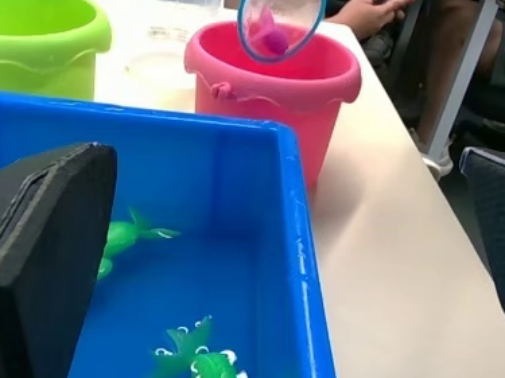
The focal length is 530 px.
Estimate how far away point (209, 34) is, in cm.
36.5
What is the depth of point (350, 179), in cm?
41.3
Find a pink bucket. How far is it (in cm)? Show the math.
Location: (299, 90)
Endpoints: (187, 48), (335, 120)
Apparent span = √((335 − 187)² + (120 − 48)²) = 165 px
Actual span ≈ 10.3 cm
Distance = focal length × actual span ÷ apparent span = 530 × 10.3 ÷ 165 = 33.1 cm
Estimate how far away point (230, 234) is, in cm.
30.2
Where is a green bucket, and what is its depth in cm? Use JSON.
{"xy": [30, 39], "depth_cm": 30.6}
